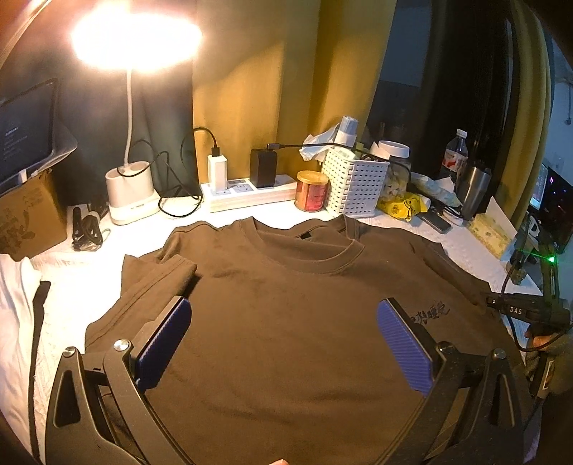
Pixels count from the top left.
Comparing the spot at (240, 236) with the spot at (327, 371), the object at greater depth is the spot at (240, 236).
Between the spot at (158, 336) and the spot at (234, 98), the object deeper in the scene is the spot at (234, 98).
The image puts the spot at (434, 83) at a depth of 24.9 inches.
From the lens, the spot at (396, 140) is about 26.3 inches away.
